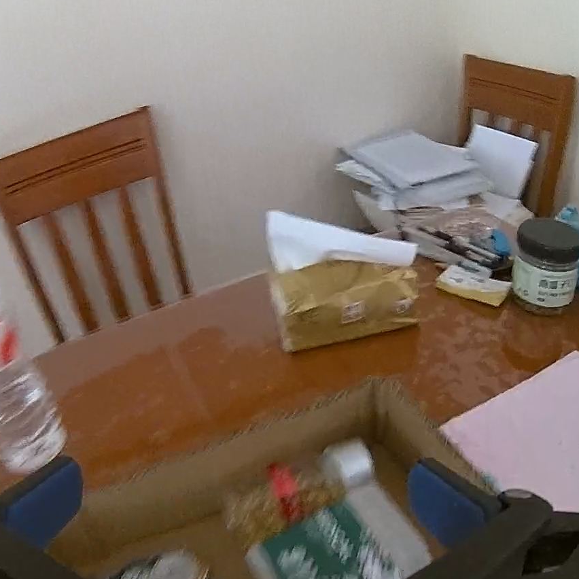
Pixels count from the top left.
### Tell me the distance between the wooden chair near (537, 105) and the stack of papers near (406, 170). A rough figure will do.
Close to 0.41 metres.

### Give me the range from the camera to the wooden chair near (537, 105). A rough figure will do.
Maybe 1.01 metres.

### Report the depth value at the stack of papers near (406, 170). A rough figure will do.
1.08 metres, roughly.

